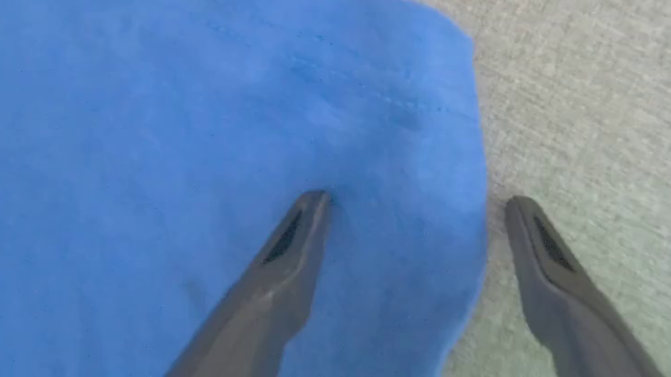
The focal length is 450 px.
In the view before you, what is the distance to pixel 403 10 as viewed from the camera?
10.3 centimetres

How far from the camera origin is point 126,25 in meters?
0.119

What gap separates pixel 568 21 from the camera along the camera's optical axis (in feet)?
0.346

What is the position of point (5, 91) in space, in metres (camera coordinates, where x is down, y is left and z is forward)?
(-0.025, 0.083, 0.123)

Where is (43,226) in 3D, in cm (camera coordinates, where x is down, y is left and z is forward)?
(0.9, 6.9, 11.8)

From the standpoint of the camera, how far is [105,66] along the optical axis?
0.392 ft

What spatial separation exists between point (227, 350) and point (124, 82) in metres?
0.079

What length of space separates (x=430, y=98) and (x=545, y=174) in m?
0.033

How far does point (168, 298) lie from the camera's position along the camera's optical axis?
0.366ft

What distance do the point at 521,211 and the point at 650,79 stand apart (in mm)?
51

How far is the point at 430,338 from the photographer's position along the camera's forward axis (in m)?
0.100

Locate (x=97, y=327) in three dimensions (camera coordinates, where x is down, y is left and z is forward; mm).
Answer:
(32, 54, 114)

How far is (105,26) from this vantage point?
12.0cm

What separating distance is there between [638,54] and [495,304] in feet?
0.236

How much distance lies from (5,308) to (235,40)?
0.084 m

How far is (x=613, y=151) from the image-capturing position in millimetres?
101

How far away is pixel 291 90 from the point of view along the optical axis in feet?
0.361

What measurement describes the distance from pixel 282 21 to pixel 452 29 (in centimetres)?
4.1
